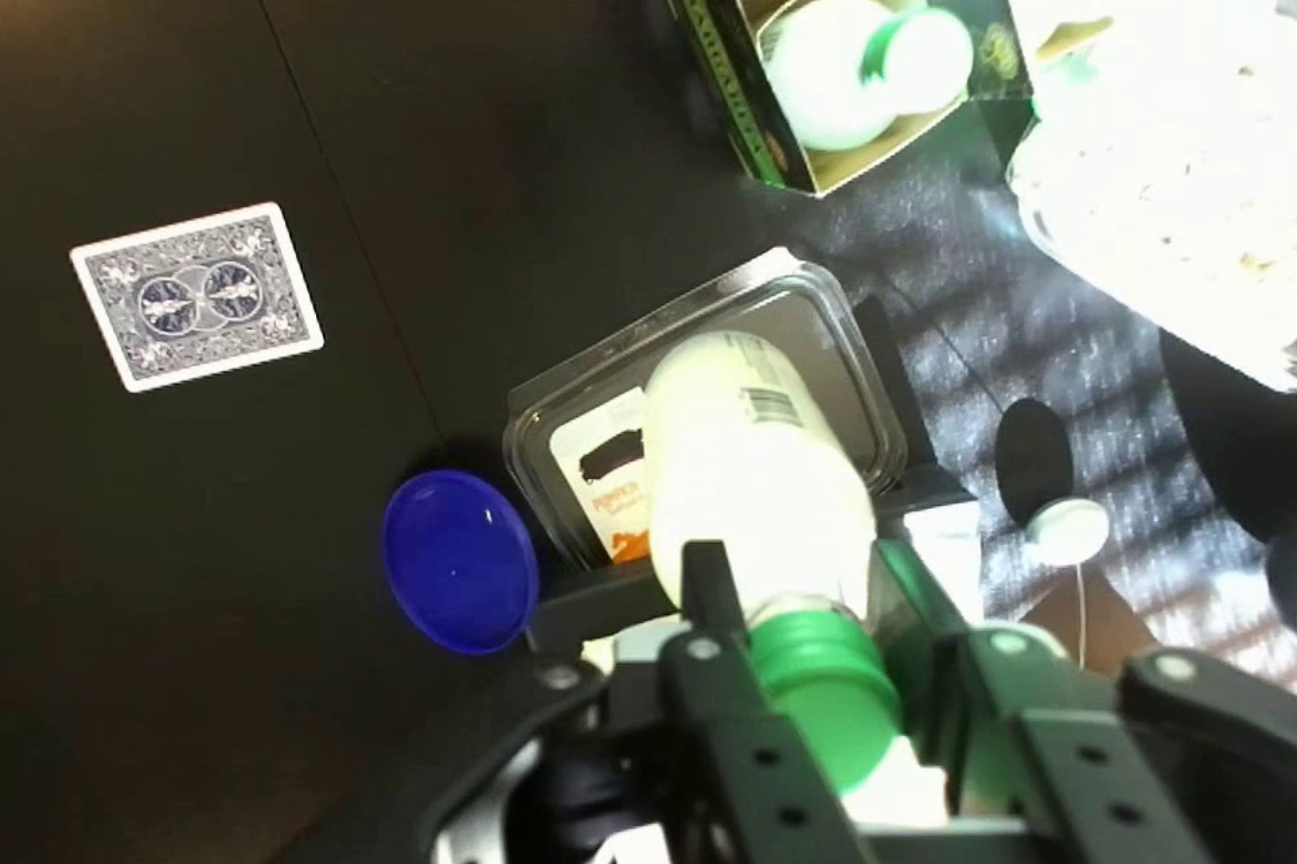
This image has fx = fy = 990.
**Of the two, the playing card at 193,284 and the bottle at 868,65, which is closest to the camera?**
the bottle

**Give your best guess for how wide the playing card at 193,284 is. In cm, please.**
6.4 cm

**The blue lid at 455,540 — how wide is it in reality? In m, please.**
0.073 m

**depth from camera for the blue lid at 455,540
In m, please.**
0.472 m

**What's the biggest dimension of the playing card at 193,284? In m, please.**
0.090 m

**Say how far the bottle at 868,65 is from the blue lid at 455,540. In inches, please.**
11.2 in

